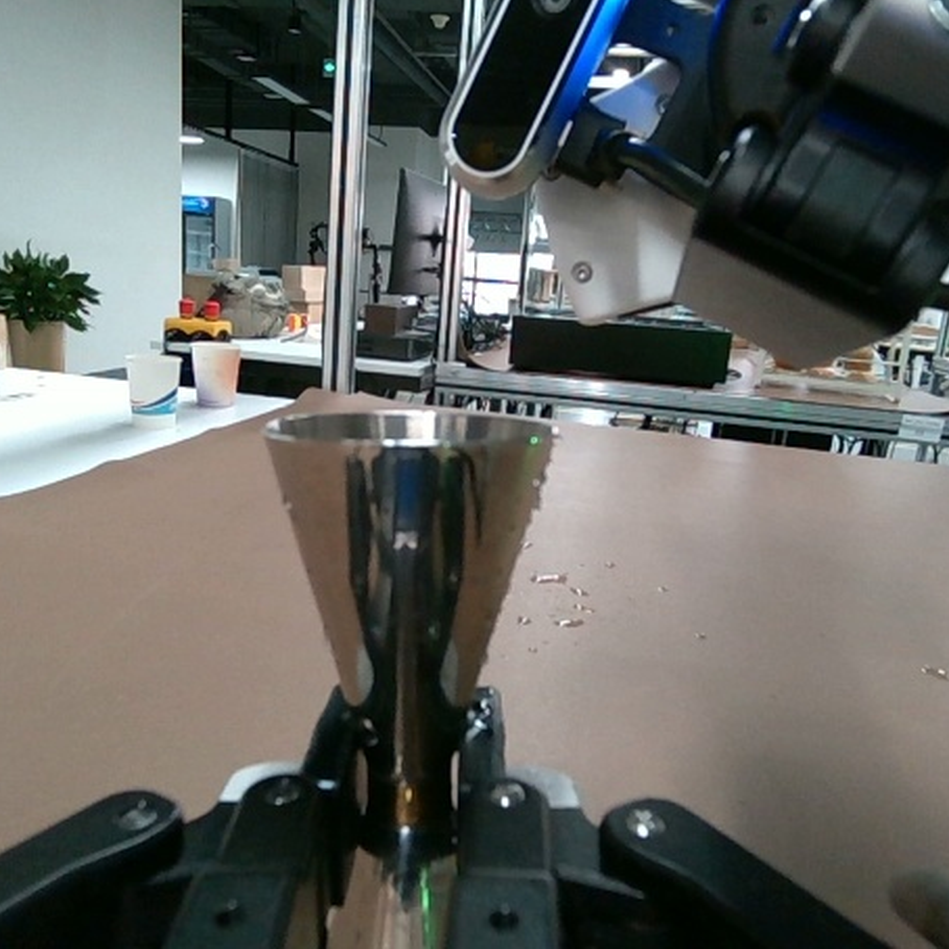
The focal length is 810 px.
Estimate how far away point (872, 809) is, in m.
0.335
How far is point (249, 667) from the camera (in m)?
0.411
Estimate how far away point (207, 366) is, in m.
1.161
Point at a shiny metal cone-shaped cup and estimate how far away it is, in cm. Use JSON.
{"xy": [408, 504], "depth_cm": 10.3}
